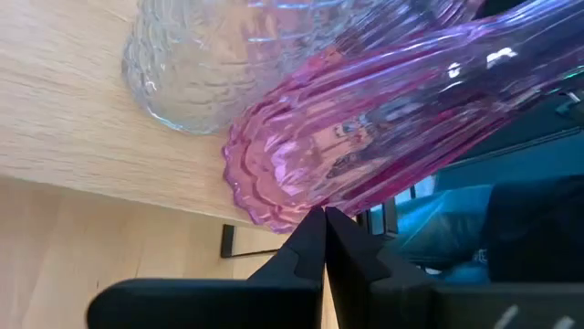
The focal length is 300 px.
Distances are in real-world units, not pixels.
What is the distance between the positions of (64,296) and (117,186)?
80 millimetres

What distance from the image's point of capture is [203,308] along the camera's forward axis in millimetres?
35

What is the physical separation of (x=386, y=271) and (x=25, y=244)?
0.760 ft

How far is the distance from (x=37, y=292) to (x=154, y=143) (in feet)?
0.43

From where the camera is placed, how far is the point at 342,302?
0.08m

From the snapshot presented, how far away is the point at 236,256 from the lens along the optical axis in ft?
0.92

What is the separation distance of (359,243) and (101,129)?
23.8cm

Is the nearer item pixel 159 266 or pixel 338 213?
pixel 338 213

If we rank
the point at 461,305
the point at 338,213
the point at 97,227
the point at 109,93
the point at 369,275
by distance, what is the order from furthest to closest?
the point at 109,93 > the point at 97,227 > the point at 338,213 > the point at 369,275 > the point at 461,305

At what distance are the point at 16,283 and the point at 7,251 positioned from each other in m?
0.02

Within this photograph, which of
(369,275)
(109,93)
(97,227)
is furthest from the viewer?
(109,93)

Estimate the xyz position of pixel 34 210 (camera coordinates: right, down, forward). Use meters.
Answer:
(-0.174, 0.029, 0.195)

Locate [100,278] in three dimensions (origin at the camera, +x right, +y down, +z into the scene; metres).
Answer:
(-0.138, 0.079, 0.208)

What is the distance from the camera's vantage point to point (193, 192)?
0.881 ft

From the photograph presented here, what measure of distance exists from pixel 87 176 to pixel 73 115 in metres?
0.05

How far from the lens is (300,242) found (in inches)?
2.95

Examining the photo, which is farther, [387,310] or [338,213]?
[338,213]

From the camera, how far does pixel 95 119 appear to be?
0.763 feet

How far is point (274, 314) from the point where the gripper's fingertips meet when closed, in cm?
7.5

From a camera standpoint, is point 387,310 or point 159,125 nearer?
point 387,310

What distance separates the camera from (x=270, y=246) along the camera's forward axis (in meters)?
0.31

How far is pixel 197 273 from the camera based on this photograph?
25.1 centimetres

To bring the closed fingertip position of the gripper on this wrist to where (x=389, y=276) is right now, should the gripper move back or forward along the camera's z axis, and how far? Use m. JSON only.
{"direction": "back", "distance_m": 0.051}

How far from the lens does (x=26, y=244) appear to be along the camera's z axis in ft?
0.62

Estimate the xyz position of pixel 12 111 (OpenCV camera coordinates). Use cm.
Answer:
(-19.4, -3.9, 20.1)

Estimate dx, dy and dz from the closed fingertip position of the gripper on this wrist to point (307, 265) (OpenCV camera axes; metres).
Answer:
(-0.007, 0.002, -0.046)

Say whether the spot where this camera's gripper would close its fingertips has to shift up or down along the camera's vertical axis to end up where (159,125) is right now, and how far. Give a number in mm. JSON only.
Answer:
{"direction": "up", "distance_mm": 57}
